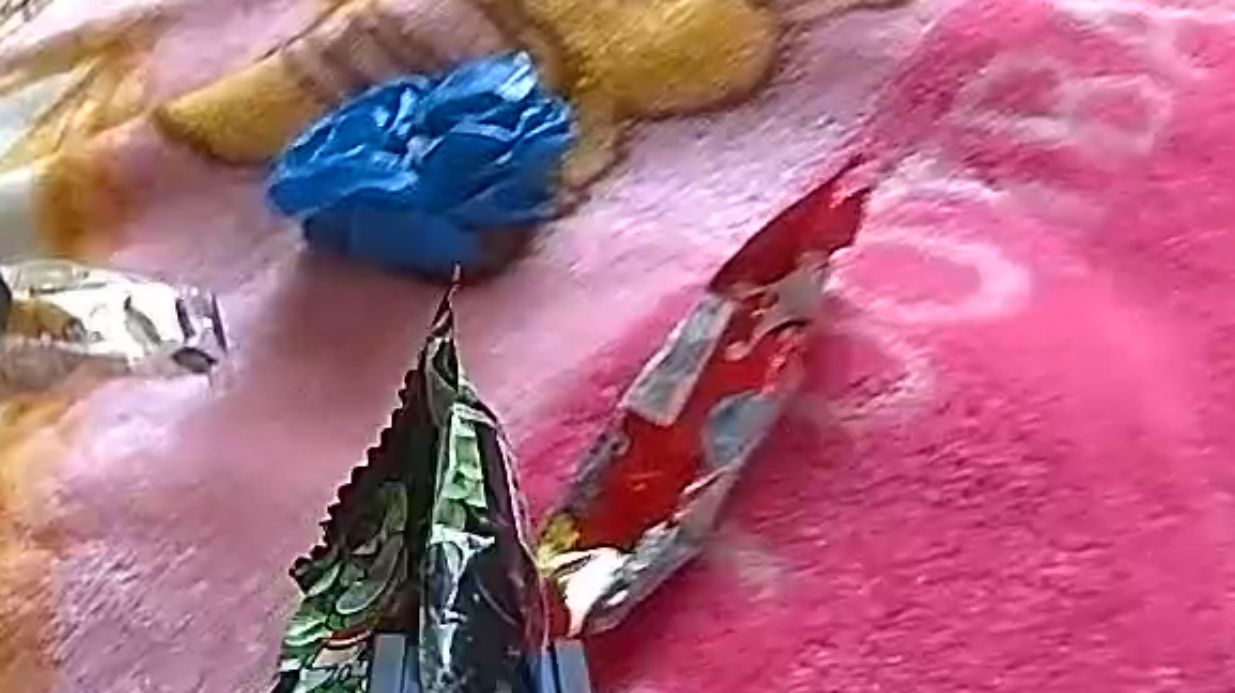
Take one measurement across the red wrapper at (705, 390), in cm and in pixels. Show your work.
Physical size ≈ 2.5 cm
Endpoints: (651, 357), (767, 429)
Apparent size = √((767 − 651)² + (429 − 357)²) = 137 px
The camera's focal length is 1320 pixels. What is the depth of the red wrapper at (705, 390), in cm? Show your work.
Distance = focal length × physical size ÷ apparent size = 1320 × 2.5 ÷ 137 = 24.1 cm
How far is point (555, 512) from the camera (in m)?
0.232
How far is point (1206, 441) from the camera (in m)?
0.198
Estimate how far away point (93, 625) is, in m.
0.278
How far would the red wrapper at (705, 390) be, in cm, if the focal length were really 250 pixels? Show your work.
Distance = focal length × physical size ÷ apparent size = 250 × 2.5 ÷ 137 = 4.6 cm
